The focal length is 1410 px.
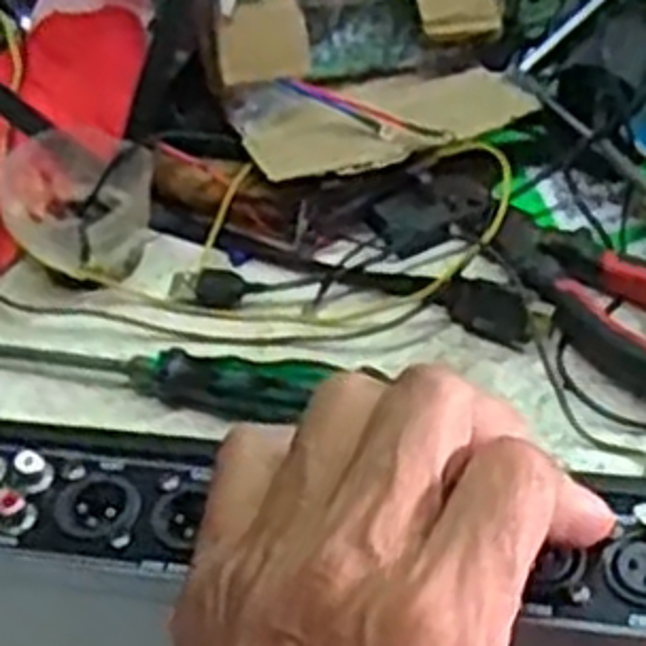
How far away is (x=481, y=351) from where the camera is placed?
0.557 m

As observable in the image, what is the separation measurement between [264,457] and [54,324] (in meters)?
0.257

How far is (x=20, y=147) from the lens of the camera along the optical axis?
2.013 ft

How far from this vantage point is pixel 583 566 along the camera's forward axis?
0.353 meters

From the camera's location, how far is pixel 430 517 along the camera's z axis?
319mm

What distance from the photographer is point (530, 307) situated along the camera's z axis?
1.792 feet

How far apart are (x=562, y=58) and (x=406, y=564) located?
36.6 cm

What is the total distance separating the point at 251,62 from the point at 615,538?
313 millimetres

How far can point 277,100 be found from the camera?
611mm

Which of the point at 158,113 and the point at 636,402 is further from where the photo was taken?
the point at 158,113

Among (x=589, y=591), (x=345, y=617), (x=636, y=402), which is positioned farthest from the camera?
(x=636, y=402)

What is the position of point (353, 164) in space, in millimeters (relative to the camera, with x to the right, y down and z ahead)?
(13, -67, 591)

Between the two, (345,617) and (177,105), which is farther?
(177,105)

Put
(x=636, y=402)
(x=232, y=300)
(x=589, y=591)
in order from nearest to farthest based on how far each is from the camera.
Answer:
(x=589, y=591) < (x=636, y=402) < (x=232, y=300)

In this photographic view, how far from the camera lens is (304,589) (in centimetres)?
31.0

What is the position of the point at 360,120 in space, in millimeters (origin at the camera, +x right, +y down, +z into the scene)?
(16, -89, 612)

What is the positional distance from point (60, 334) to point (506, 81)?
22.8 cm

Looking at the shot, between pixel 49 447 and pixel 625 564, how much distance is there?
0.527 feet

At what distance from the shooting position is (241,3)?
0.595 metres

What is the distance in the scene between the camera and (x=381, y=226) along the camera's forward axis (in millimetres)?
600

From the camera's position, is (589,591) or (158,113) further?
(158,113)

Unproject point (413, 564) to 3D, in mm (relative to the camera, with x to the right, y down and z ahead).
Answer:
(20, 52, 306)

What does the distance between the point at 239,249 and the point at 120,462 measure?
22.8 cm
